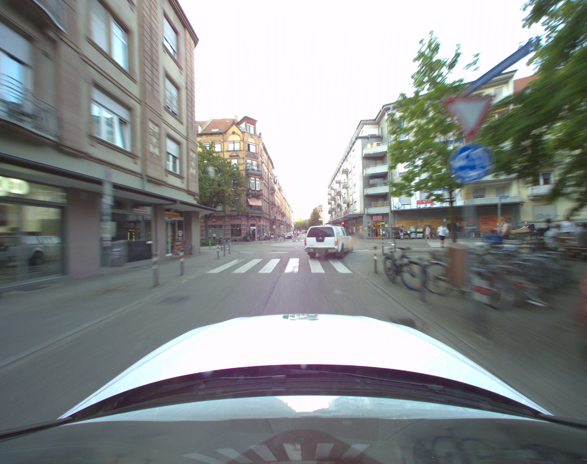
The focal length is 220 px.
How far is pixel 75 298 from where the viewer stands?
5.12 metres

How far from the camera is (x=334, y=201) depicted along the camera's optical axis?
2230 inches

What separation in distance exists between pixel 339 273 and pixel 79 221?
8.98m

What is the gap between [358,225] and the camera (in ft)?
115

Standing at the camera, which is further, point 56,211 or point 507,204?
point 507,204

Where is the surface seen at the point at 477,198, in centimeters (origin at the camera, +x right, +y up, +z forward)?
(2147, 385, 2627)

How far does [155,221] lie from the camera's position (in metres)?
11.1

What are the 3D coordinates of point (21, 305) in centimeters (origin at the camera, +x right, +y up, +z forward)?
(-583, -156, 464)

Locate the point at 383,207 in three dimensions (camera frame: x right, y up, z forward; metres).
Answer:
(11.63, 3.07, 29.78)

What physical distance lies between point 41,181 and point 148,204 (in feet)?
14.6

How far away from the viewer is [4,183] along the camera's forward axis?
5.17 m

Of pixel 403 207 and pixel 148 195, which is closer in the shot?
pixel 148 195

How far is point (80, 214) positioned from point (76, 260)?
1.51 meters

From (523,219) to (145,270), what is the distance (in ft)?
111

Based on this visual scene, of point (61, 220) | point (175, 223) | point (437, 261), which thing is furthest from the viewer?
point (175, 223)

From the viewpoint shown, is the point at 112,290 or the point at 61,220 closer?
the point at 112,290

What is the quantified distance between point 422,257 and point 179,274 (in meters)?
7.55

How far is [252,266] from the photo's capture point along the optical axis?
9.58 meters

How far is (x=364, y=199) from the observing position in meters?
31.7

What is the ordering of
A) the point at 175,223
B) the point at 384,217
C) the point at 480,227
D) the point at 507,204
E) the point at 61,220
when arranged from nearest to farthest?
the point at 61,220
the point at 175,223
the point at 507,204
the point at 480,227
the point at 384,217

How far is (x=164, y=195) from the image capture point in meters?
12.2

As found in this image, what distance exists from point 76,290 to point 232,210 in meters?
32.5

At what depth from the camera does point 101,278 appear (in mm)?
7246
